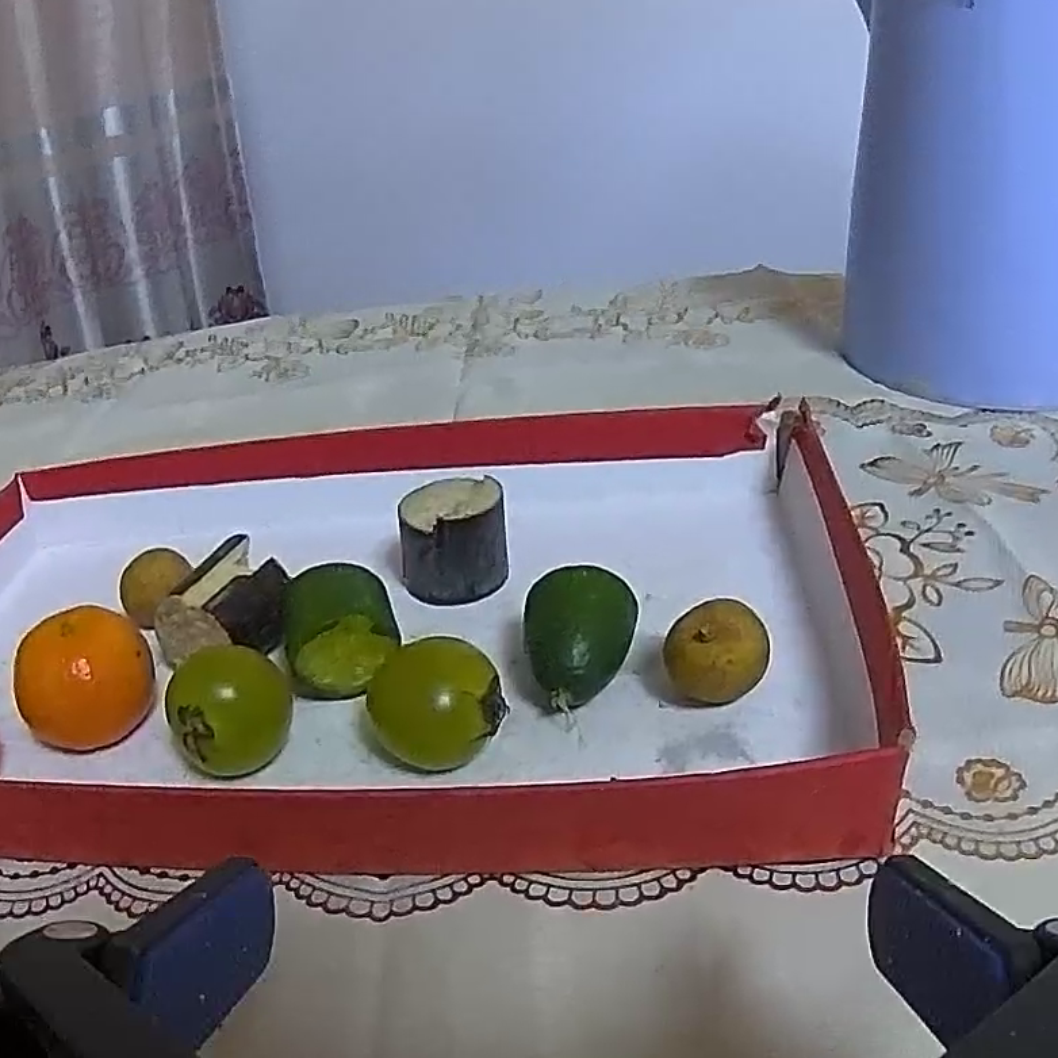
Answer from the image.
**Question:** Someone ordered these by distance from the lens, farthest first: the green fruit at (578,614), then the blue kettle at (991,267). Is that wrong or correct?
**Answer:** wrong

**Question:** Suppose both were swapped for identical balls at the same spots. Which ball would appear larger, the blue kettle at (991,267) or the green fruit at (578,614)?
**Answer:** the green fruit

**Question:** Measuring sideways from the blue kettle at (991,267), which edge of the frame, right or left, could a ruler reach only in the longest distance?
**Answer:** left

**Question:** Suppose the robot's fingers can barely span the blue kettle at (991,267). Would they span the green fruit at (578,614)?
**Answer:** yes

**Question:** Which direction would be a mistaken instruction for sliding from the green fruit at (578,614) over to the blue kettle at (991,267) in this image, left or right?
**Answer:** left

